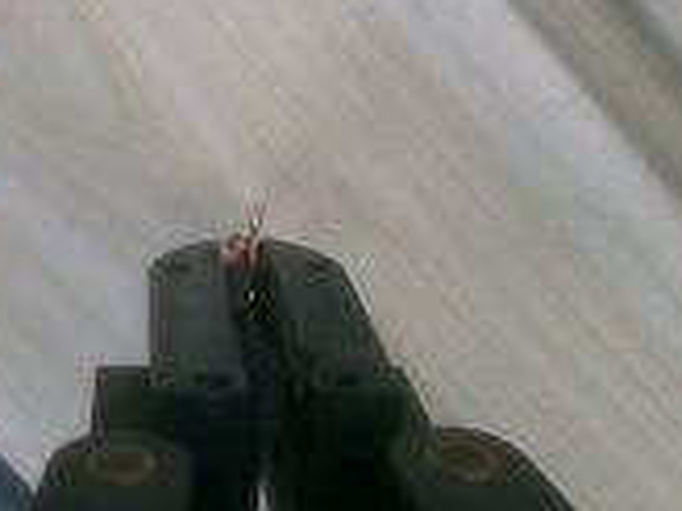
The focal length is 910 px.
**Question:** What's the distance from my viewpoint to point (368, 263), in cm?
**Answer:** About 16.2 cm from the camera.

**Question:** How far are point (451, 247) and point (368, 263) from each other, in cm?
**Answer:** Somewhere around 1.4 cm.

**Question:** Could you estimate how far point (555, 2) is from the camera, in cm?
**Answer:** Maybe 15.4 cm.

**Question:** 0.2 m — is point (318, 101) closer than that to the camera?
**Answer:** Yep

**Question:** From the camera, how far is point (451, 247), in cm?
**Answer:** The camera is 16.2 cm from point (451, 247).

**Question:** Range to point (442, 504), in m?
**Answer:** It's roughly 0.068 m from the lens.

